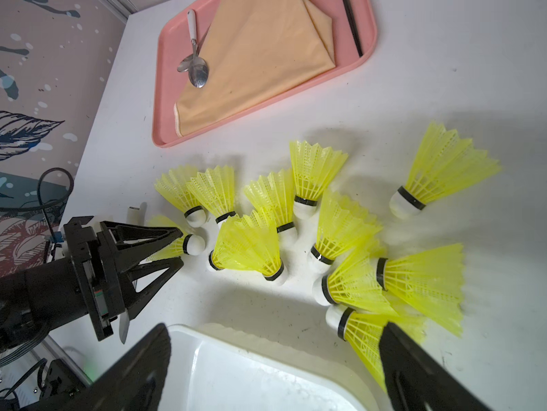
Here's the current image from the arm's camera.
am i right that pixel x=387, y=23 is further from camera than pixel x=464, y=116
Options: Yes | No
Yes
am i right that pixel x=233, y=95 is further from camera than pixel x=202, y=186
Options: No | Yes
Yes
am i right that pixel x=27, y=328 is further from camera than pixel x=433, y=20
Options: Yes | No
No
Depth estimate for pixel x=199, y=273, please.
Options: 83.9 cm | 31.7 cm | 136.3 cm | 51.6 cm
31.7 cm
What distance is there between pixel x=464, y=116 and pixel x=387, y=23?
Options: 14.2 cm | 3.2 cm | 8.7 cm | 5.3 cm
14.2 cm
